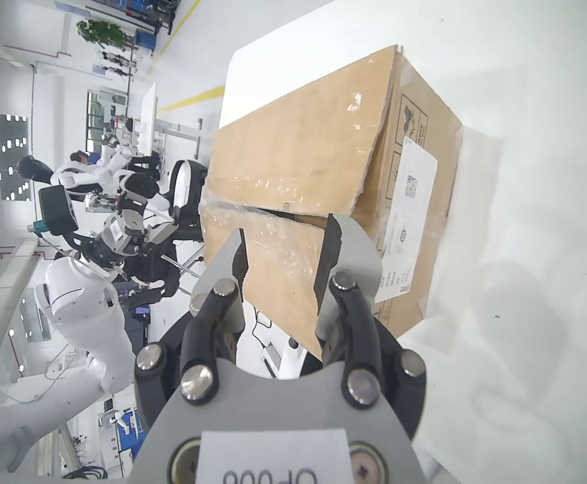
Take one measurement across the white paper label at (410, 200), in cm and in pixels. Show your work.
True size ≈ 12.8 cm
Endpoints: (391, 297), (421, 147)
Size in pixels = √((421 − 391)² + (297 − 147)²) = 153 px
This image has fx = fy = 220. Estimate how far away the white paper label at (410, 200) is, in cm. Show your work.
Depth = focal length × true size / size in pixels = 220 × 12.8 / 153 = 18.4 cm
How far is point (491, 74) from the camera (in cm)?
19.9
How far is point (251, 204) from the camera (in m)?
0.248
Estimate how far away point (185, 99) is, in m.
3.082
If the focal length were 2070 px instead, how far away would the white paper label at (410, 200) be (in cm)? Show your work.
Depth = focal length × true size / size in pixels = 2070 × 12.8 / 153 = 173.2 cm
